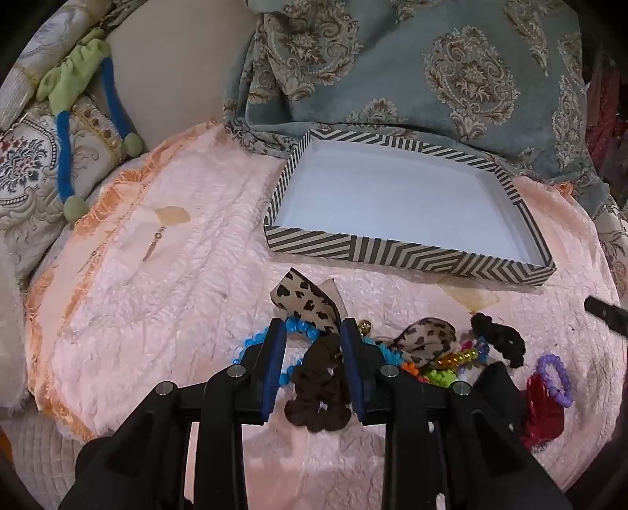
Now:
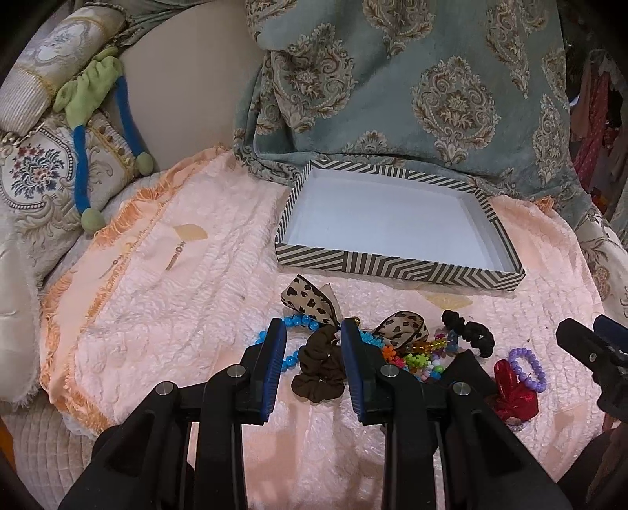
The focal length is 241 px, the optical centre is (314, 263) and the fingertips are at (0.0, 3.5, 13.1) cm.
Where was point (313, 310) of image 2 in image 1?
[311, 315]
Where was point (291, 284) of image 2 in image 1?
[283, 281]
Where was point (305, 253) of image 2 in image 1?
[302, 237]
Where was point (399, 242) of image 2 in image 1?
[416, 225]
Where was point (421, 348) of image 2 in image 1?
[448, 362]
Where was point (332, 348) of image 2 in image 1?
[336, 364]
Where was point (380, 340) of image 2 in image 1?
[398, 354]
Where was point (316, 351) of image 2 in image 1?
[314, 373]
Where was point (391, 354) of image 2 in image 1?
[412, 373]
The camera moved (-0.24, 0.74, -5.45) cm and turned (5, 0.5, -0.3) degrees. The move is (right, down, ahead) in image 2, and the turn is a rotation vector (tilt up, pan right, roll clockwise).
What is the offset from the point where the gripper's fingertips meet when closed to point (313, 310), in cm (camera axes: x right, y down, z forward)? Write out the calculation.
In image 1: (311, 315)
Lens distortion: small
Without the rotation = (311, 315) rotated by (-5, -0.5, 0.3) degrees = (308, 337)
Shift in y = 337 − 310 = 27 px
Pixels from centre = 337 − 263 = 74 px
Depth = (focal length × move down − pixels from centre × move ahead) / shift = (241 × 0.74 − 74 × (-5.45)) / 27 = (178.34 − (-403.3)) / 27 = 581.64 / 27 = 21.5 cm
Right of the camera = (x − centre x) × depth / focal length = (313 − 314) × 21.5 / 241 = -0.1 cm
Down from the camera = (y − centre y) × depth / focal length = (310 − 263) × 21.5 / 241 = 4.2 cm
Offset = (right, down, depth) − fingertips = (-0.1, 4.2, 21.5) − (0.0, 3.5, 13.1) = (-0.1, 0.7, 8.4) cm
Would closing now pinch that exact spot? no
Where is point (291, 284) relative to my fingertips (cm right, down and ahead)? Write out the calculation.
In image 1: (283, 281)
Lens distortion: small
Without the rotation = (283, 281) rotated by (-5, -0.5, 0.3) degrees = (280, 302)
Shift in y = 302 − 284 = 18 px
Pixels from centre = 302 − 263 = 39 px
Depth = (focal length × move down − pixels from centre × move ahead) / shift = (241 × 0.74 − 39 × (-5.45)) / 18 = (178.34 − (-212.55)) / 18 = 390.89 / 18 = 21.7 cm
Right of the camera = (x − centre x) × depth / focal length = (291 − 314) × 21.7 / 241 = -2.1 cm
Down from the camera = (y − centre y) × depth / focal length = (284 − 263) × 21.7 / 241 = 1.9 cm
Offset = (right, down, depth) − fingertips = (-2.1, 1.9, 21.7) − (0.0, 3.5, 13.1) = (-2.1, -1.6, 8.6) cm
Would closing now pinch that exact spot? no
